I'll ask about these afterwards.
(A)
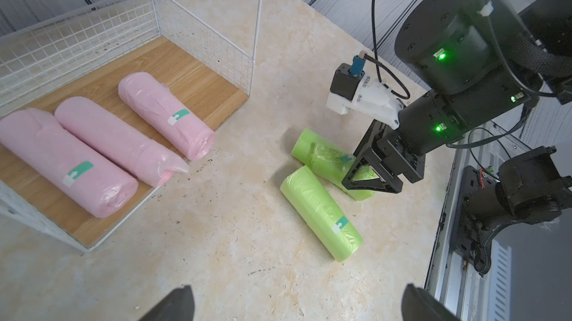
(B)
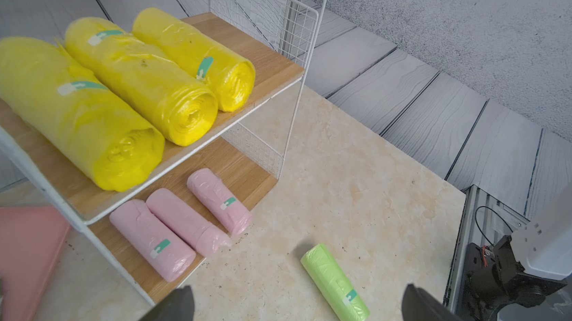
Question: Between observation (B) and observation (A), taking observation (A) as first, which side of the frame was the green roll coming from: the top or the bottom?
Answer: The top.

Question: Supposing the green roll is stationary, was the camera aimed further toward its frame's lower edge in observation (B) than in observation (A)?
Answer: No.

